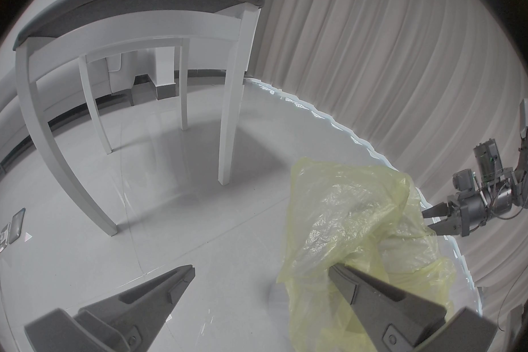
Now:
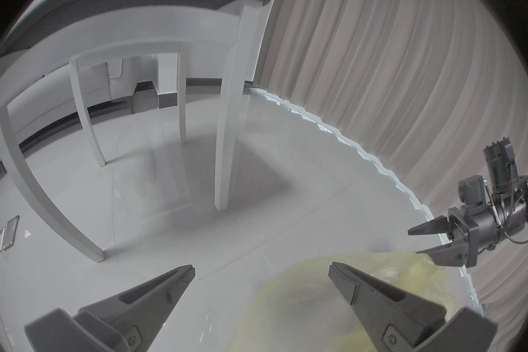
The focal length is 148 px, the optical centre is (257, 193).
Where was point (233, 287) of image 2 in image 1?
[237, 249]
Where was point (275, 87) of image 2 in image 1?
[268, 77]
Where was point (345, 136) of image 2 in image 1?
[338, 122]
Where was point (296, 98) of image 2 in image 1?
[288, 87]
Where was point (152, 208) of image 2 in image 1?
[161, 186]
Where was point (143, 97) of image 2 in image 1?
[140, 90]
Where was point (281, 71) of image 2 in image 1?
[275, 61]
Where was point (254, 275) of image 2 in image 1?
[256, 239]
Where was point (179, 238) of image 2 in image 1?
[187, 210]
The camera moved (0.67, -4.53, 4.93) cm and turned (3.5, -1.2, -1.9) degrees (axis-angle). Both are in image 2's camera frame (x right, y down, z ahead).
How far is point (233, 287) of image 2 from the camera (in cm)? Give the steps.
In image 1: (237, 249)
Lens distortion: too large to triangulate
Estimated depth ≈ 26.9 cm
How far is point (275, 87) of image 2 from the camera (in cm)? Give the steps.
In image 1: (268, 77)
Lens distortion: too large to triangulate
Estimated depth ≈ 144.8 cm
